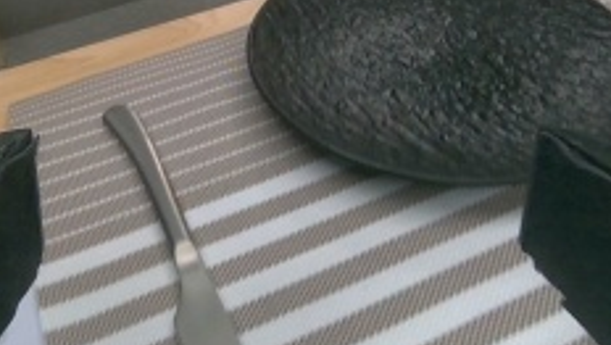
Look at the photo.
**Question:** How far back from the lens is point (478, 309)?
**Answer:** 24.2 centimetres.

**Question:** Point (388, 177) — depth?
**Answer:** 28.6 centimetres.

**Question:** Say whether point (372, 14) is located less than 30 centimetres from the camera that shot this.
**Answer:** No.

